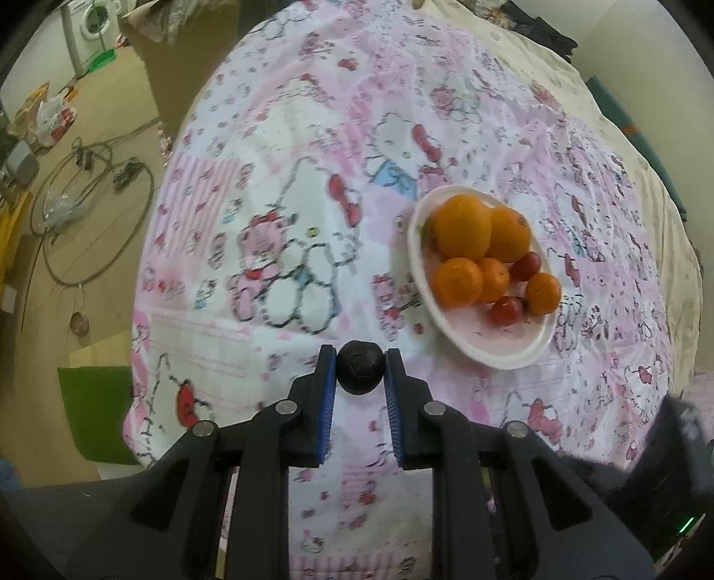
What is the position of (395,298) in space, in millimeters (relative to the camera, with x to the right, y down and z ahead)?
(29, 10, 220)

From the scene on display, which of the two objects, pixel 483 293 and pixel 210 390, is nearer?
pixel 210 390

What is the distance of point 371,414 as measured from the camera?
0.186 m

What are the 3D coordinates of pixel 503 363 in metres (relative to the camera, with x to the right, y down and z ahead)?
(0.125, 0.067, 0.208)

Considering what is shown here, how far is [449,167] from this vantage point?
0.290 metres

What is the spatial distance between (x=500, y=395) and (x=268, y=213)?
0.263m

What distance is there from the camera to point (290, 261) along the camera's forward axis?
187 mm

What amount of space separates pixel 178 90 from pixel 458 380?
0.870 metres

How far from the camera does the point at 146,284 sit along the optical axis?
194 mm

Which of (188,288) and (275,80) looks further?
(275,80)

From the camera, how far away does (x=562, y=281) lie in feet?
0.952

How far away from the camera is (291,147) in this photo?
21.5cm

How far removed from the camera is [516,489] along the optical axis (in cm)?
4.5

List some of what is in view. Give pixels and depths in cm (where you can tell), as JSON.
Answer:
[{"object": "washing machine", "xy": [93, 22]}, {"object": "white plate", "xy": [499, 352], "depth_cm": 22.5}, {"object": "green mat", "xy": [96, 410]}, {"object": "small black round fruit", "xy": [359, 366], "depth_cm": 11.3}, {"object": "pink patterned cloth", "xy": [290, 200], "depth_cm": 20.1}]

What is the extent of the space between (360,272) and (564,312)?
0.268 meters

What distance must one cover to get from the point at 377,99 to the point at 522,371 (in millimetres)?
364

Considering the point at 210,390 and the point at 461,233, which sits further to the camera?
the point at 461,233

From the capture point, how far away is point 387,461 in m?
0.176
